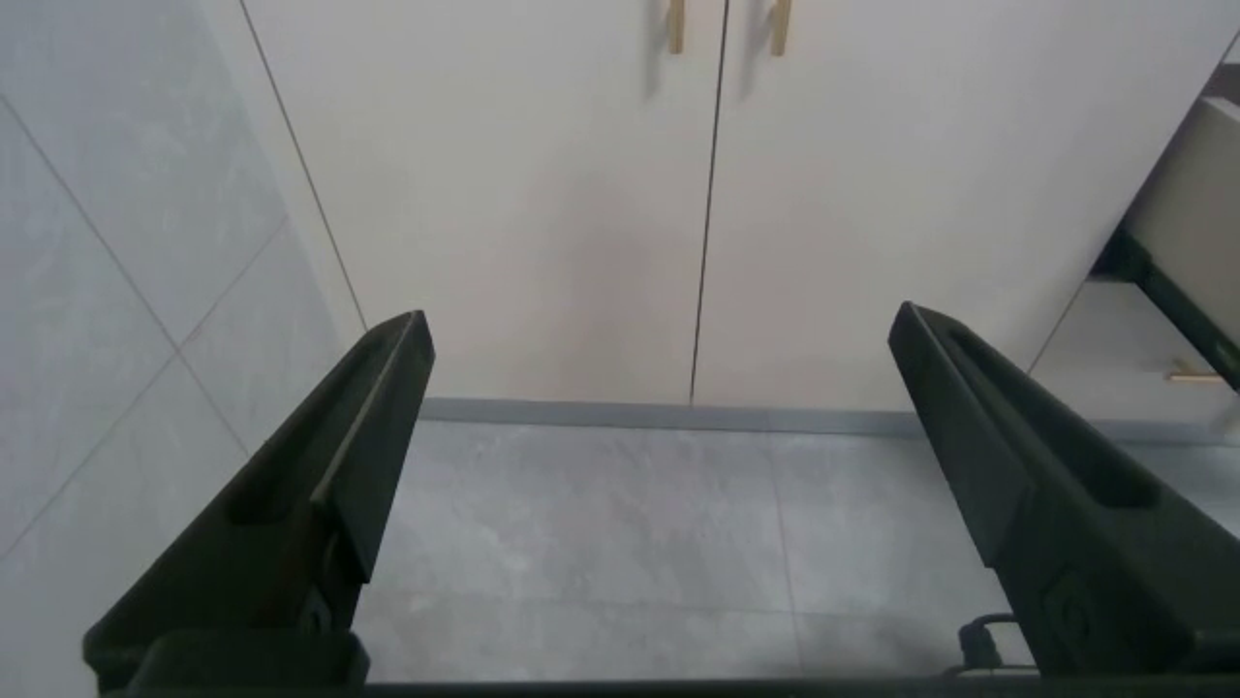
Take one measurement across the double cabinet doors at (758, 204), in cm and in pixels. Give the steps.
Actual size ≈ 80.3 cm
Edges: (320, 204), (1124, 204)
Apparent size = 1124 - 320 = 804 px
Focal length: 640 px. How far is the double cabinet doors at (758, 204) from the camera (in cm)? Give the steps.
Depth = focal length × actual size / apparent size = 640 × 80.3 / 804 = 63.9 cm
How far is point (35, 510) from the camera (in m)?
0.407
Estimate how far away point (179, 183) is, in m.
0.514
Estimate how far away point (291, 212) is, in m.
0.671
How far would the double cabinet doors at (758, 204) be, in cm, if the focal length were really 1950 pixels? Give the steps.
Depth = focal length × actual size / apparent size = 1950 × 80.3 / 804 = 194.8 cm
